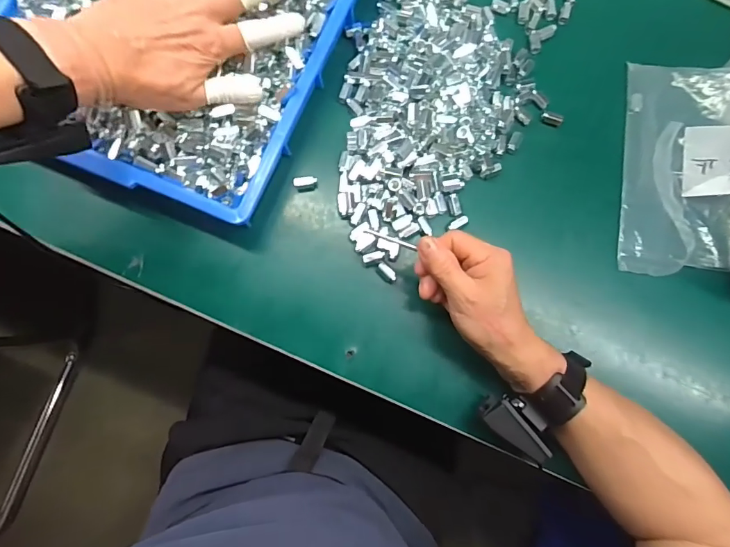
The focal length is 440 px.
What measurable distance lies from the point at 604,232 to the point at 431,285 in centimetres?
20.8

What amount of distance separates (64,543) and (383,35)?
1341 millimetres

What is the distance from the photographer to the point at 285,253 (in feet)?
1.428

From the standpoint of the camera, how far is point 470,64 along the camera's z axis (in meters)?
0.440

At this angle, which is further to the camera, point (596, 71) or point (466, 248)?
point (596, 71)

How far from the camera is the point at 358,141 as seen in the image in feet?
1.435

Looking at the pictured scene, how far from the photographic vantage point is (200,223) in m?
0.438

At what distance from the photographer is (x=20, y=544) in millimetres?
1096

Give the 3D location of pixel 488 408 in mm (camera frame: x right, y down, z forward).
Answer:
(111, 120, 378)

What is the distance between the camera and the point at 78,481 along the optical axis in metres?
1.148

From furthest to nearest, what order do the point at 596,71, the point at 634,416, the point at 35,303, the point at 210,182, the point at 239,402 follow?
the point at 35,303 → the point at 239,402 → the point at 596,71 → the point at 210,182 → the point at 634,416

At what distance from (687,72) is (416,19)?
303 mm

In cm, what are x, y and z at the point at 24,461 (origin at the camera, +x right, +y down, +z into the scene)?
(-79.0, 44.2, 110.2)

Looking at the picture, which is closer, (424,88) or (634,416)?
(634,416)

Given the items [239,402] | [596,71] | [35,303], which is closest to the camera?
[596,71]

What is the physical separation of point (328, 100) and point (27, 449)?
3.789 ft

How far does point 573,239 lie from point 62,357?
1.179m

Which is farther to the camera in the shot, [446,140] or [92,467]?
[92,467]

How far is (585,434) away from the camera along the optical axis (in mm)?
350

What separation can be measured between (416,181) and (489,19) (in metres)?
0.208

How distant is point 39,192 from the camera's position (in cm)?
43.5

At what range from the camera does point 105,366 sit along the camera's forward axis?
45.46 inches

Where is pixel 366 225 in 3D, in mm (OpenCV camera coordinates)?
(3, -48, 432)
